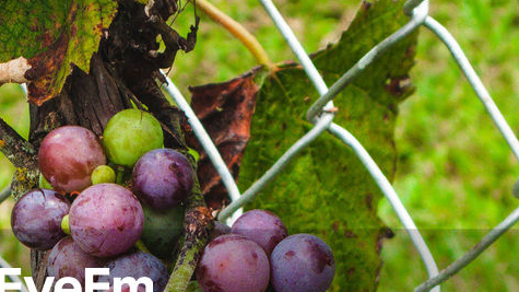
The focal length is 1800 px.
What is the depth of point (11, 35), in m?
0.431
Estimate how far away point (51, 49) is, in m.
0.428
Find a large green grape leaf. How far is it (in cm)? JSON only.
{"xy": [331, 160], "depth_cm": 54.2}
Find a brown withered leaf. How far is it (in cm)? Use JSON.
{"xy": [223, 129], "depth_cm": 56.7}
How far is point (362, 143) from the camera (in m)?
0.543
